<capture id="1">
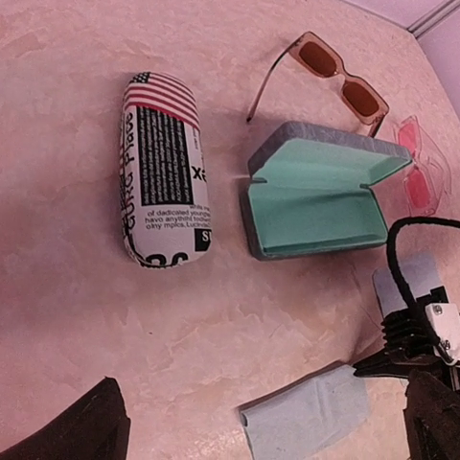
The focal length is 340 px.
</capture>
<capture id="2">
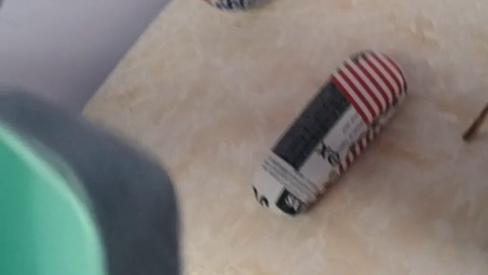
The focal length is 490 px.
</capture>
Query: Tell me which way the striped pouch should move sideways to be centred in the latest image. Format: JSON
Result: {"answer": "left"}
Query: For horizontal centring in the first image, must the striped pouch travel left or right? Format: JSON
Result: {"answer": "right"}
